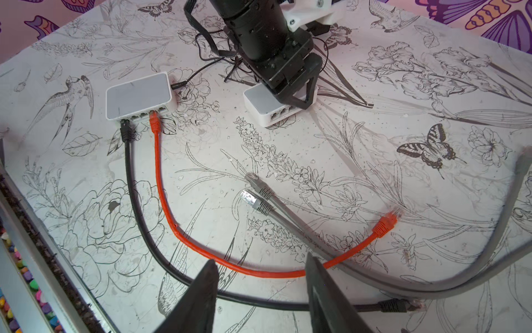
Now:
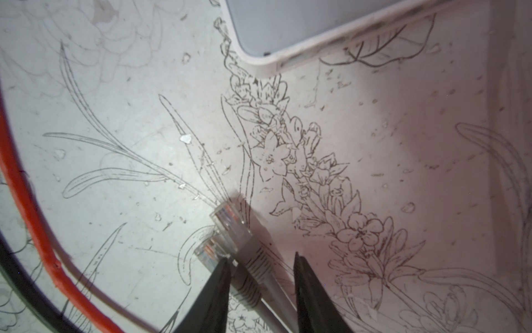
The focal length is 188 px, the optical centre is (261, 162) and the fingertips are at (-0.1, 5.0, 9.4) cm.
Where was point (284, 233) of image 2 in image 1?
[273, 183]
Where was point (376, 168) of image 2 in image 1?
[296, 152]
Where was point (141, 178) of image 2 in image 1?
[214, 178]
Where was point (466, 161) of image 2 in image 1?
[322, 143]
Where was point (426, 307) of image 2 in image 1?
[339, 197]
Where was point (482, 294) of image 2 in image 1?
[355, 185]
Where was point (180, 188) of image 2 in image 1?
[230, 177]
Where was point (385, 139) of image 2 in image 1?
[295, 143]
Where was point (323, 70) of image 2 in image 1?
[270, 131]
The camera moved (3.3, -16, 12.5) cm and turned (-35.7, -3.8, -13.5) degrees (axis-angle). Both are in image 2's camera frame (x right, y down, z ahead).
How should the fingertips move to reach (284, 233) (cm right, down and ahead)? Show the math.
Match in image 1: (273, 183)
Lens distortion: small
With the camera's turn undone = (273, 183) rotated by (35.7, 3.8, 13.5) degrees = (298, 62)
Parallax in y = 62 - 233 = -171 px
Pixels from centre = 62 - 162 = -100 px
Depth = (focal length * move down - pixels from centre * move ahead) / parallax = (188 * (-16) - (-100) * 12.5) / (-171) = (-3008 - (-1250)) / (-171) = -1758 / (-171) = 10.3 cm
Right of the camera ~ 1.3 cm
Down from the camera ~ 3.7 cm
From the fingertips = (right, down, depth) - fingertips = (1.3, 3.7, 10.3) - (-0.1, 5.0, 9.4) = (1.4, -1.3, 0.9) cm
If I closed now, would that point be between the fingertips? maybe
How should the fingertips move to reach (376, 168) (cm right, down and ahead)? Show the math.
Match in image 1: (296, 152)
Lens distortion: small
With the camera's turn undone = (296, 152) rotated by (35.7, 3.8, 13.5) degrees = (339, 25)
Parallax in y = 25 - 168 = -143 px
Pixels from centre = 25 - 162 = -137 px
Depth = (focal length * move down - pixels from centre * move ahead) / parallax = (188 * (-16) - (-137) * 12.5) / (-143) = (-3008 - (-1712.5)) / (-143) = -1295.5 / (-143) = 9.1 cm
Right of the camera = (x - centre x) * depth / focal length = (376 - 261) * 9.1 / 188 = 5.6 cm
Down from the camera = (y - centre y) * depth / focal length = (168 - 162) * 9.1 / 188 = 0.3 cm
From the fingertips = (right, down, depth) - fingertips = (5.6, 0.3, 9.1) - (-0.1, 5.0, 9.4) = (5.7, -4.7, -0.3) cm
If I closed now, would that point be between the fingertips? no
